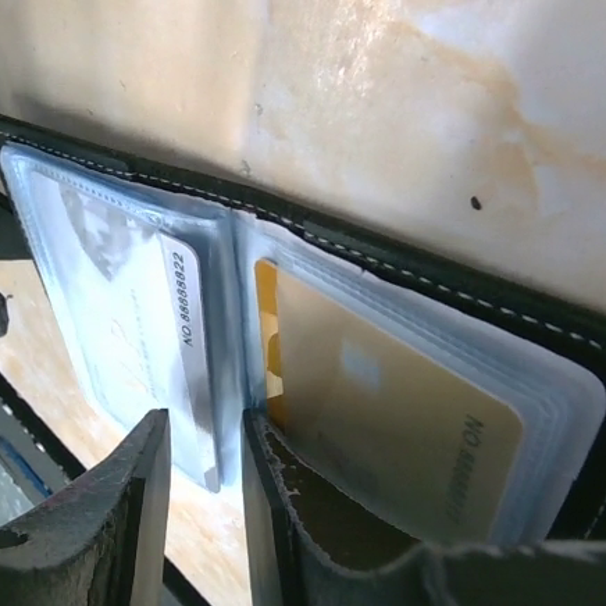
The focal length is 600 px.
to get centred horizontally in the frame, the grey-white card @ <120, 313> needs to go right.
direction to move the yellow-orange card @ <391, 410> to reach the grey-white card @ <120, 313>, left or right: left
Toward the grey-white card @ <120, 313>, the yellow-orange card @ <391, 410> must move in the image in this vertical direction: up.
